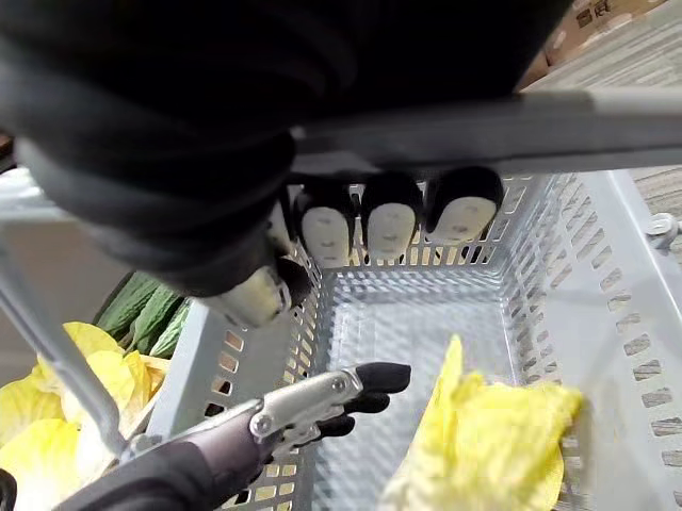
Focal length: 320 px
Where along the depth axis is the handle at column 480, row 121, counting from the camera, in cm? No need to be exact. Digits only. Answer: 7
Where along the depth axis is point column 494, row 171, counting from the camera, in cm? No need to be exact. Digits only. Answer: 8
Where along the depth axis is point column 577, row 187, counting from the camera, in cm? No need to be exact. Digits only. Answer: 23
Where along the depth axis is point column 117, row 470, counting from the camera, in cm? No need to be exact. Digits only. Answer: 12
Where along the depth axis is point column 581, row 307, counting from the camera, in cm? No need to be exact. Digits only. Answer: 21
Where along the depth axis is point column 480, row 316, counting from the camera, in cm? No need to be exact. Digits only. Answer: 35
